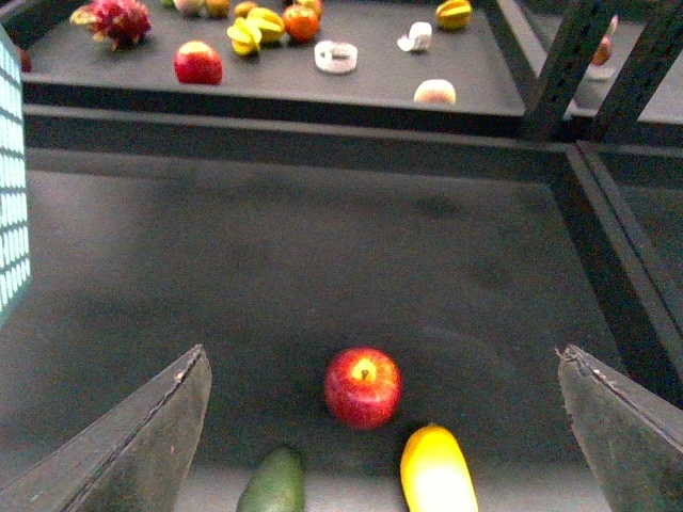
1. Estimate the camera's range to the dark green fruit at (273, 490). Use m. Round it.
0.36 m or so.
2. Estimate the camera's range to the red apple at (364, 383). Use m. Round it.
0.42 m or so.
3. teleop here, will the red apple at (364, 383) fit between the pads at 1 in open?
no
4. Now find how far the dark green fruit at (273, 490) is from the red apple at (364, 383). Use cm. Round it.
Around 12 cm.
